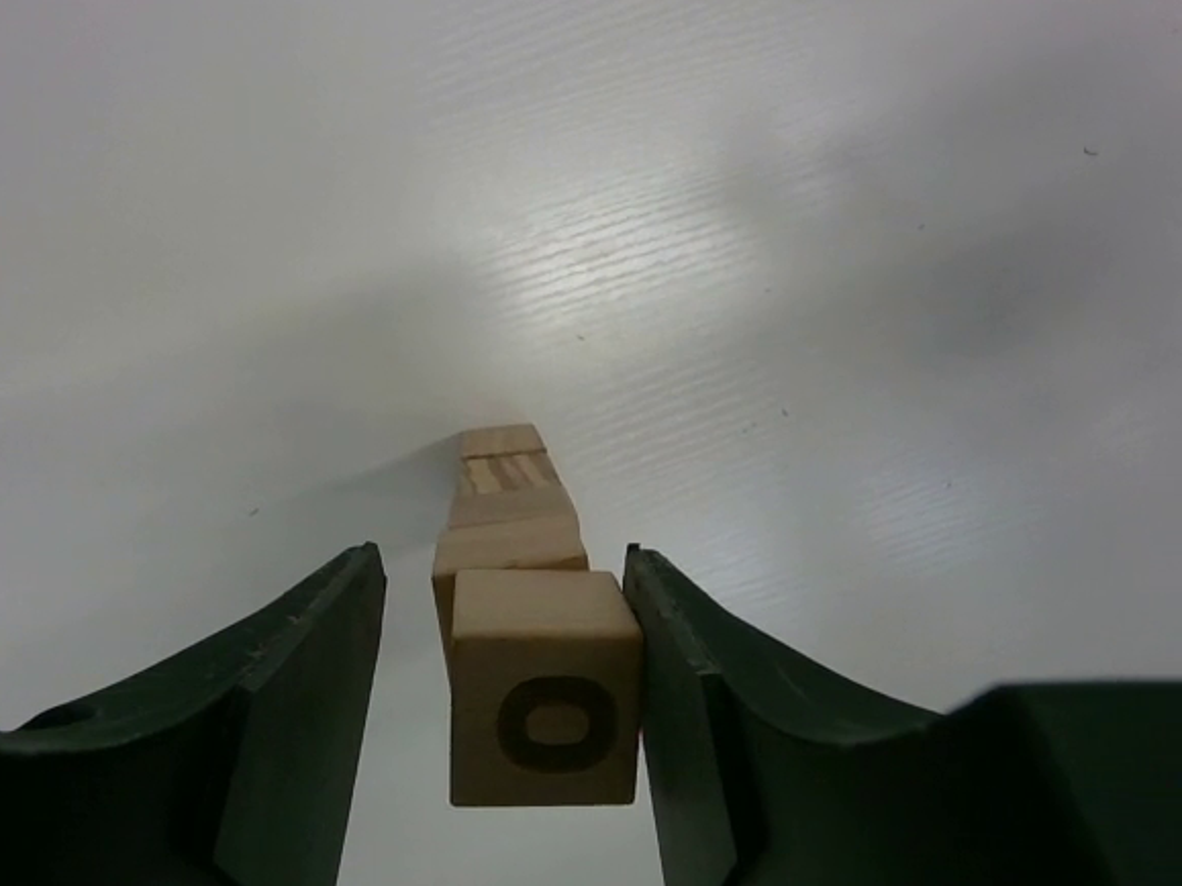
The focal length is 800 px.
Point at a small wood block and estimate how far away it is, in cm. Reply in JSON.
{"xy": [517, 439], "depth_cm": 28.9}
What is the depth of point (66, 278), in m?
0.300
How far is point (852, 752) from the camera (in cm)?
4.3
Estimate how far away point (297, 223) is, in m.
0.302
